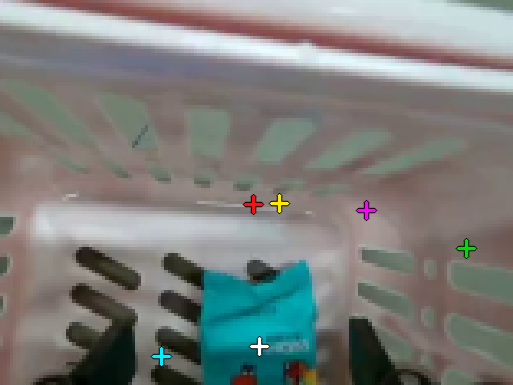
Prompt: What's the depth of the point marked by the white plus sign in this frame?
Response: 6.5 inches

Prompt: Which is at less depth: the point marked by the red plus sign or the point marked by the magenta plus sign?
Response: The point marked by the magenta plus sign

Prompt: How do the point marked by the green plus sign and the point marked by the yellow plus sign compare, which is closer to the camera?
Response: The point marked by the green plus sign

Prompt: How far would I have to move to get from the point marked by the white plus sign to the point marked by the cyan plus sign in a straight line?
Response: 2.2 inches

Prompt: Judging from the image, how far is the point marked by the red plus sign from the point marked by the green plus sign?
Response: 4.2 inches

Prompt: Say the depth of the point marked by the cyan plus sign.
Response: 7.6 inches

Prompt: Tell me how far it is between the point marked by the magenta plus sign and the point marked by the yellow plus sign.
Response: 1.8 inches

